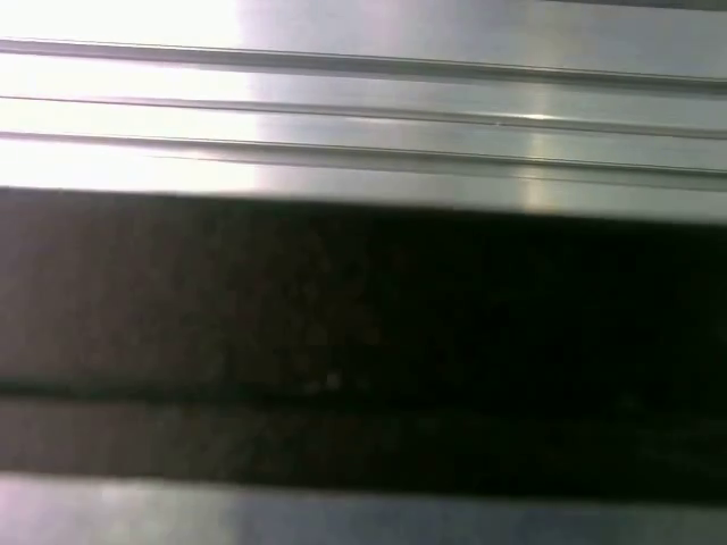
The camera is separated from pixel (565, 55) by 0.179 meters.
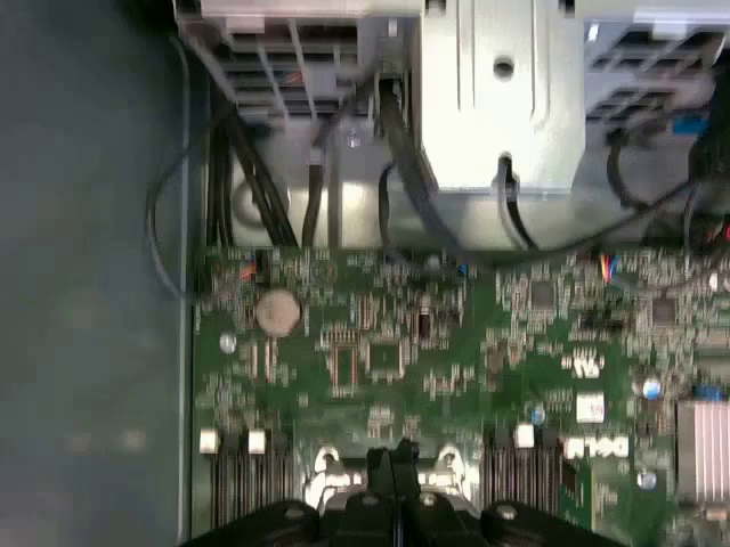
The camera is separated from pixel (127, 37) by 0.154 meters.
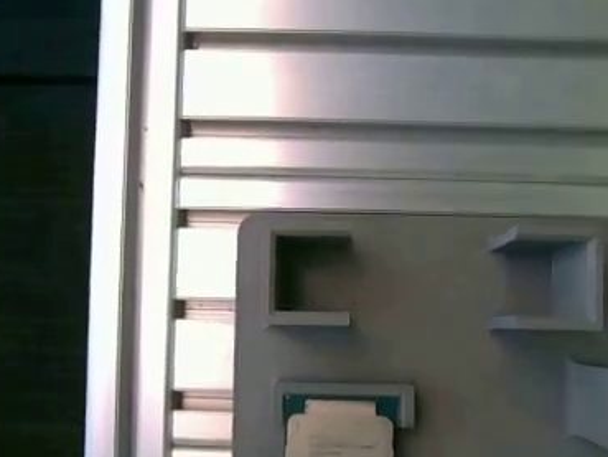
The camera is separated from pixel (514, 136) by 0.289 meters.
